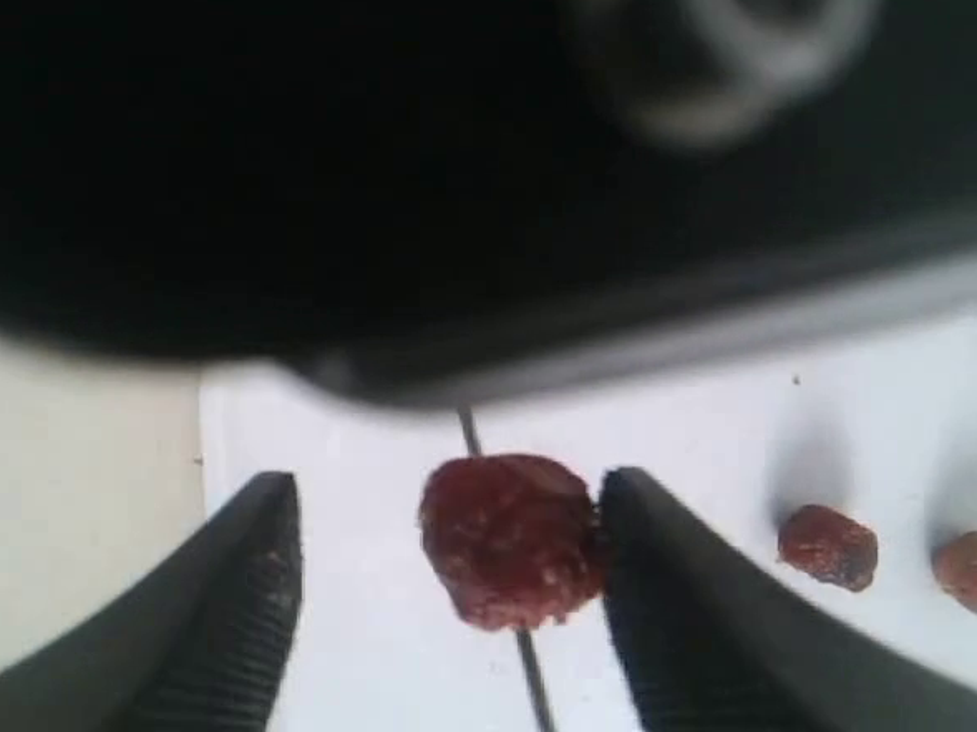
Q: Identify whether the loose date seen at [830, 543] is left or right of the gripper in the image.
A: Right
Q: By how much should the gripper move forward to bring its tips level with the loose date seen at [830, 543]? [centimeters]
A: 10.0 cm
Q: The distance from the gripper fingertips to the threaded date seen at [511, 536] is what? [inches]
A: 0.4 in
